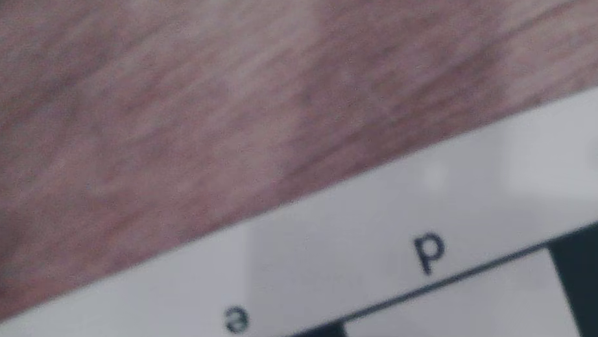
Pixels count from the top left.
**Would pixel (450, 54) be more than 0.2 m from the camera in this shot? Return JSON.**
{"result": false}

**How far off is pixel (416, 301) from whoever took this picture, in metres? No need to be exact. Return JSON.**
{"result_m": 0.14}

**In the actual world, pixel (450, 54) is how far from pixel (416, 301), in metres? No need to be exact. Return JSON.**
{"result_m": 0.05}

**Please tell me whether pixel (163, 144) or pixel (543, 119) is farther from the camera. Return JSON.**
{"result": "pixel (163, 144)"}

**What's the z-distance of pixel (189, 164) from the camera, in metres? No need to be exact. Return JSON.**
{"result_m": 0.16}

